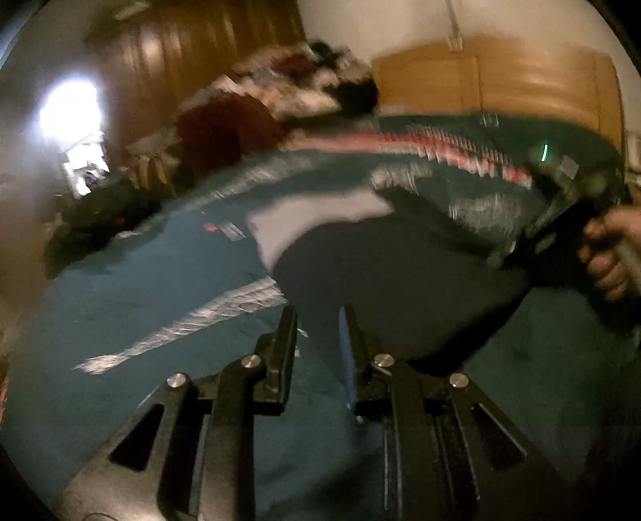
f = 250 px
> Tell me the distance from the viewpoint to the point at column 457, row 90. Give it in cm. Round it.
83 cm.
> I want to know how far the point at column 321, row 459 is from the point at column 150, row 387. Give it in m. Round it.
0.20 m.
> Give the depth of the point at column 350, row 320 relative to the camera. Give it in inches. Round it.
4 in.
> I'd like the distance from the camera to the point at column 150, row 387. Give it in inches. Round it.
8 in.
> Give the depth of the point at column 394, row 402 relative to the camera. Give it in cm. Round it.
6 cm.
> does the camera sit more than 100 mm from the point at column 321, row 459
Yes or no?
Yes.
